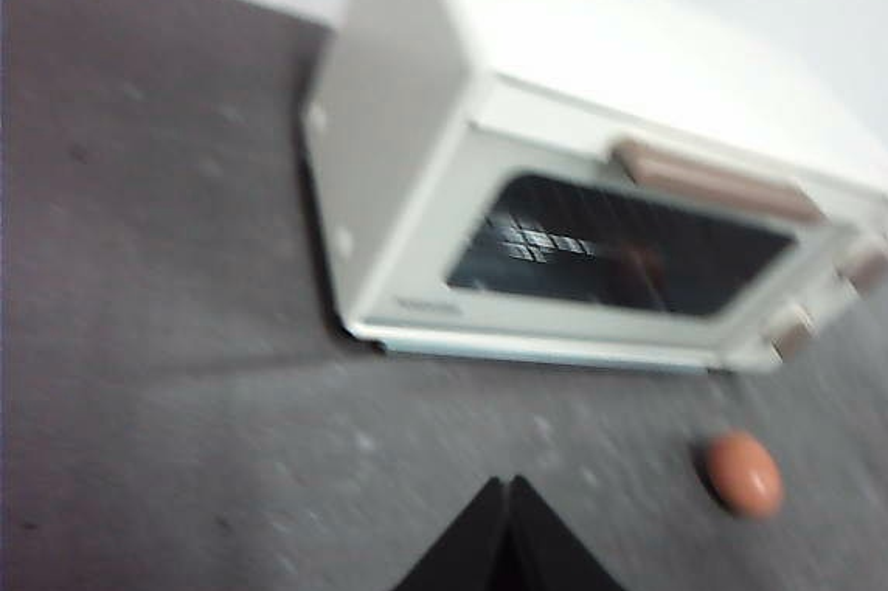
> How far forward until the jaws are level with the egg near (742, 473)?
12.1 inches
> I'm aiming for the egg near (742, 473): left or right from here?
Right
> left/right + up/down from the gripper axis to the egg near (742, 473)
Right by 6.2 inches, down by 7.5 inches
